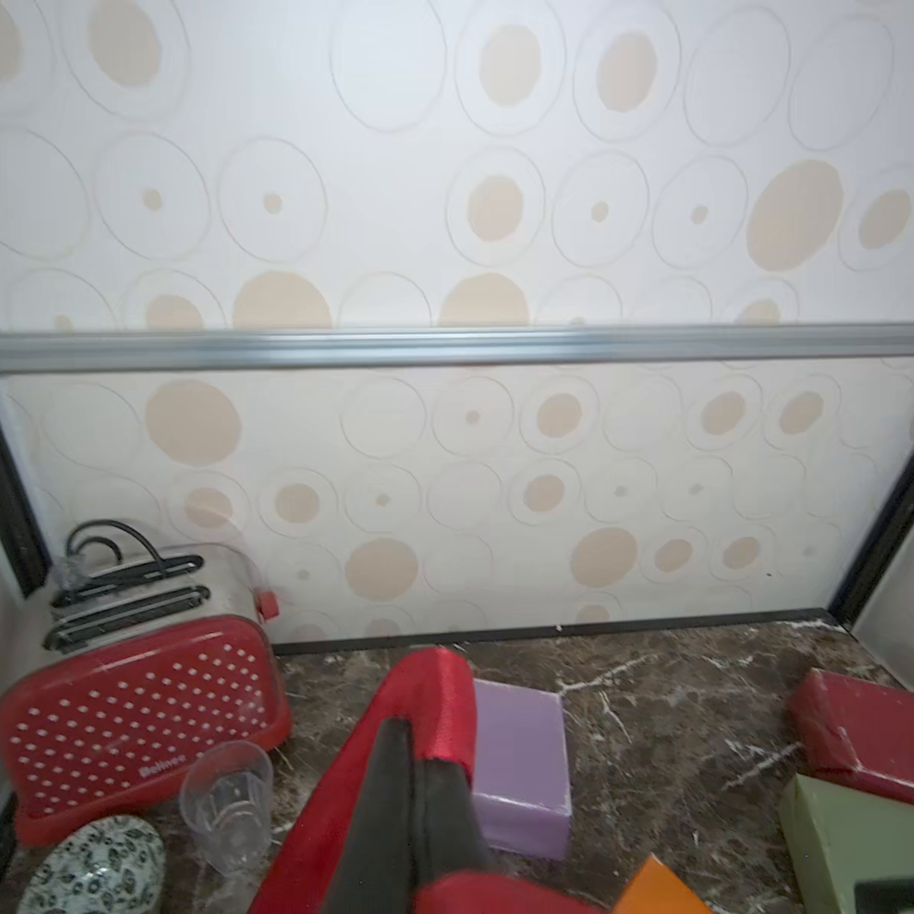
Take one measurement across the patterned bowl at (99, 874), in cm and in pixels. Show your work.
Physical span: about 10.8 cm
Opposite edges: (41, 864), (164, 864)
Apparent span = 164 - 41 = 123 px
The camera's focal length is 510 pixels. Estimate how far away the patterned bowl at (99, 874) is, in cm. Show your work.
Distance = focal length * physical span / apparent span = 510 * 10.8 / 123 = 44.8 cm
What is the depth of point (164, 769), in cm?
53.5
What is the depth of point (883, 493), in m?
0.764
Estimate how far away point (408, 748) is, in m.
0.084
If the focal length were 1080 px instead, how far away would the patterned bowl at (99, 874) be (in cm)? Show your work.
Distance = focal length * physical span / apparent span = 1080 * 10.8 / 123 = 94.8 cm
